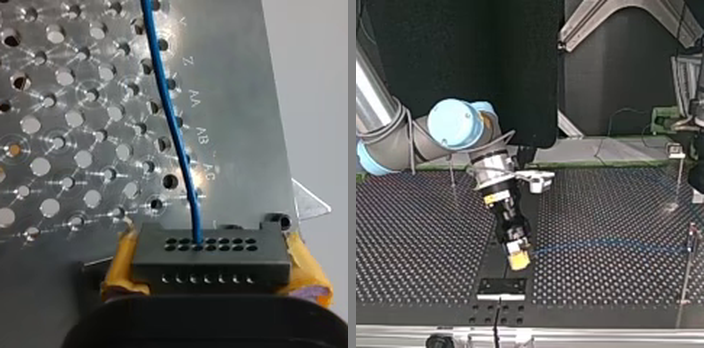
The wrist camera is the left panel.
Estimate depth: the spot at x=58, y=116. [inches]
Roughly 8.4 in from the viewpoint.
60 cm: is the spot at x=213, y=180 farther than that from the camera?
No.
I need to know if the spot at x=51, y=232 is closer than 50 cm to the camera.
Yes.
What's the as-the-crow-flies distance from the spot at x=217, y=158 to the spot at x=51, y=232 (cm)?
About 9.2 cm, straight-line.
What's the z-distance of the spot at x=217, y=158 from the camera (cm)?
That's 23.5 cm.
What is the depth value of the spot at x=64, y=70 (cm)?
The depth is 21.3 cm.
